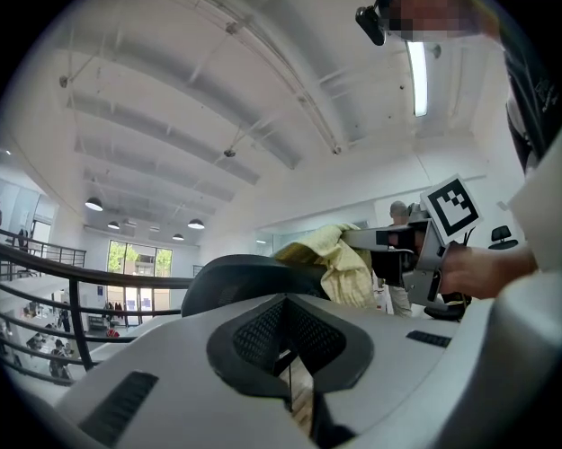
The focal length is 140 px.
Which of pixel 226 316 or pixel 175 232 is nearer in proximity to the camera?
pixel 226 316

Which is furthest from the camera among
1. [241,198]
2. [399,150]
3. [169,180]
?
[241,198]

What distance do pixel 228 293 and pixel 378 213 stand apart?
2.686m

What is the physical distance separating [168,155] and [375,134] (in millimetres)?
4769

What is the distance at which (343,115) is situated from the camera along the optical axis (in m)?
1.879

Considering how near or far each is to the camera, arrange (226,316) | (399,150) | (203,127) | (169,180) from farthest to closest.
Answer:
1. (169,180)
2. (203,127)
3. (399,150)
4. (226,316)

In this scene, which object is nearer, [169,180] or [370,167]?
[370,167]

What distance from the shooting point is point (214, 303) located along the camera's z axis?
0.568ft

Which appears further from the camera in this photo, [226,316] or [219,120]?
[219,120]

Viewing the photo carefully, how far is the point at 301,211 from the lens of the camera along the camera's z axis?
3108mm

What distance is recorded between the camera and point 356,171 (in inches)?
95.18

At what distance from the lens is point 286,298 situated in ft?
0.320

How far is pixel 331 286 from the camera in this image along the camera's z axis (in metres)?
0.151

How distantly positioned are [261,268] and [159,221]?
7218mm

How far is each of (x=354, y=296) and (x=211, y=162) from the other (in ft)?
12.404

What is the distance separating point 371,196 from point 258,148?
101.29 inches

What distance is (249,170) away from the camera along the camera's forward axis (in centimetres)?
363.8

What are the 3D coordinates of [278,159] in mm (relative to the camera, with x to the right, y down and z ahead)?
(-70, -1626, 3199)

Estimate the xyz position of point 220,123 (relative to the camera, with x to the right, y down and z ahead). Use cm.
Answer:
(-118.9, -199.8, 220.6)

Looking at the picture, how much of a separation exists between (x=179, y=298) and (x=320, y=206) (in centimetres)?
552.4

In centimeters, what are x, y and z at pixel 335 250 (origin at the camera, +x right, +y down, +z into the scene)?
(7.0, 3.3, 16.4)

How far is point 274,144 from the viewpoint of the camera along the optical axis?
279.0cm

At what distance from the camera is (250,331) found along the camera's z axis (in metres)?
0.065
